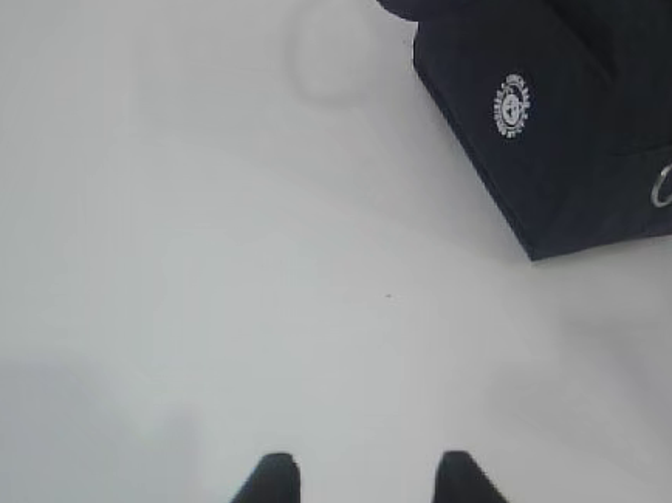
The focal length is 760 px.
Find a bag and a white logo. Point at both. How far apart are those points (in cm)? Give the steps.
Bag: at (593, 84), depth ≈ 38.5 cm
White logo: at (511, 107), depth ≈ 45.4 cm
Difference across the image ≈ 2.7 cm
Depth difference = 45.4 - 38.5 = 6.9 cm
Distance = sqrt(difference across the image^2 + depth difference^2) = sqrt(2.7^2 + 6.9^2) = 7.4 cm
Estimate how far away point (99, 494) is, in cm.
38.6
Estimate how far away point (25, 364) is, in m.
0.436
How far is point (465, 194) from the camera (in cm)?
50.6
